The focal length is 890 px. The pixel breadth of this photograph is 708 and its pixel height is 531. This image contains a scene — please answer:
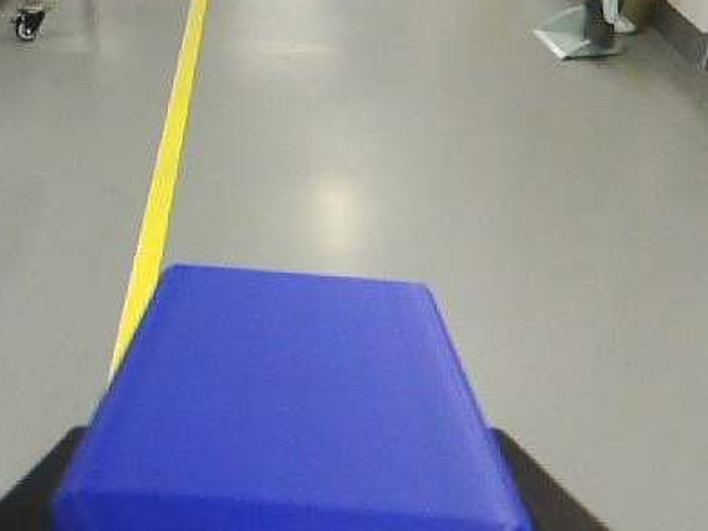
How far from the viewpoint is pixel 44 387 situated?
4.964ft

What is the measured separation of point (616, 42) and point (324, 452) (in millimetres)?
3258

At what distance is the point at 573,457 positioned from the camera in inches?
60.53

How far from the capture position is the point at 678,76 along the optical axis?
304.5cm

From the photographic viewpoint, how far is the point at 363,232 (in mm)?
2048

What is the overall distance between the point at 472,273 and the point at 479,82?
1078mm

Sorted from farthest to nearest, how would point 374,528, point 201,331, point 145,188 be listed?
1. point 145,188
2. point 201,331
3. point 374,528

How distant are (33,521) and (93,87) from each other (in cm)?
258.2

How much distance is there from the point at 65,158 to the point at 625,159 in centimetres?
148.1

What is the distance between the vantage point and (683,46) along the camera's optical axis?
319.2cm

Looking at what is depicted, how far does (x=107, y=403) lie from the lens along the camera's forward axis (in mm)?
101

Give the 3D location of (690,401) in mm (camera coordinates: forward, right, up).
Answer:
(1694, 613, -250)

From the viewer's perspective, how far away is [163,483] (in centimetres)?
8.8

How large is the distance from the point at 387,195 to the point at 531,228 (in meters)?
0.349

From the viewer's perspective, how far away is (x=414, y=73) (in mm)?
2845

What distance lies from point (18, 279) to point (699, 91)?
7.276 ft

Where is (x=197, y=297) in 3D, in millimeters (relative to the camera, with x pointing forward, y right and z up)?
(132, -23, -5)

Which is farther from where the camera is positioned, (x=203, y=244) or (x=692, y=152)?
(x=692, y=152)

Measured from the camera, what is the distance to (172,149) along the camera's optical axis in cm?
226.6

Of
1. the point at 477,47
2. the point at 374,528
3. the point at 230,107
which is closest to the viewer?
the point at 374,528

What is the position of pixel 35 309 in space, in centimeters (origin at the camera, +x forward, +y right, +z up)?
(168.0, -61.1, -8.5)

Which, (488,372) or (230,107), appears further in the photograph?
(230,107)

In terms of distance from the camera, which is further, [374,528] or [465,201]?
[465,201]
